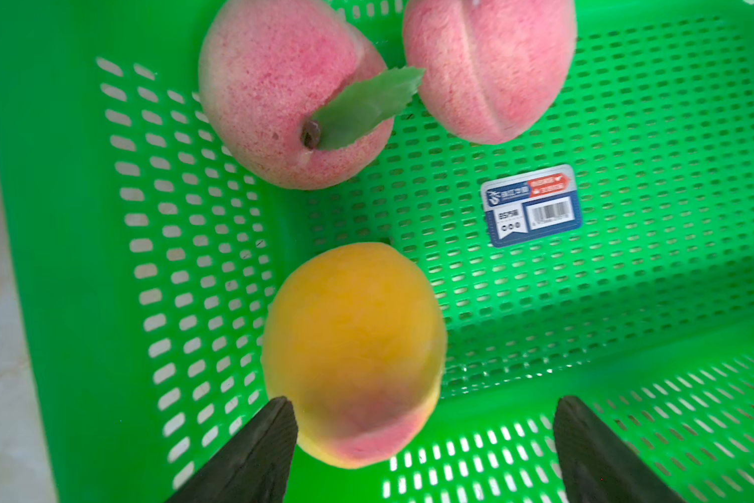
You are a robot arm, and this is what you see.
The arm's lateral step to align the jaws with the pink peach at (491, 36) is 2.5 cm to the right.
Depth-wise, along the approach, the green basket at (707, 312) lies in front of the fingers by 9.3 cm.
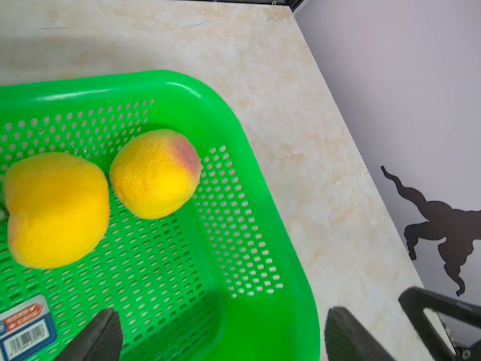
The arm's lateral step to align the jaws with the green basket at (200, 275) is 1.8 cm to the left.
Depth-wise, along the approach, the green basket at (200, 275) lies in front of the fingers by 15.3 cm.
